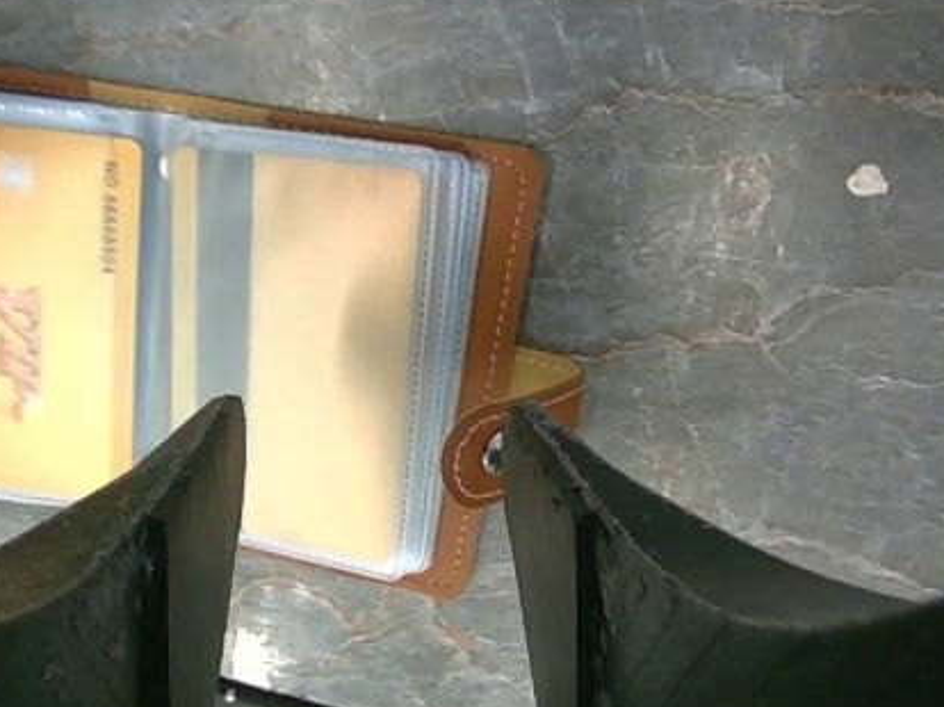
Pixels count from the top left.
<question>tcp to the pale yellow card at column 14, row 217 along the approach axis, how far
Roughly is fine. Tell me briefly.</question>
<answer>Something like 2 inches.</answer>
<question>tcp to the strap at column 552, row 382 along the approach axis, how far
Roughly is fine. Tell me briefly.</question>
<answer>Something like 1 inch.</answer>
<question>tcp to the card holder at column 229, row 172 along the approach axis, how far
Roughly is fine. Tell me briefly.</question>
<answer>Something like 2 inches.</answer>
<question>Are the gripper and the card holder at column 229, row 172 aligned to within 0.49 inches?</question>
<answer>no</answer>
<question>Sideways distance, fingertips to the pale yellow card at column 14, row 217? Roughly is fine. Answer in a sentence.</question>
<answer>I'd say 3 inches to the left.</answer>
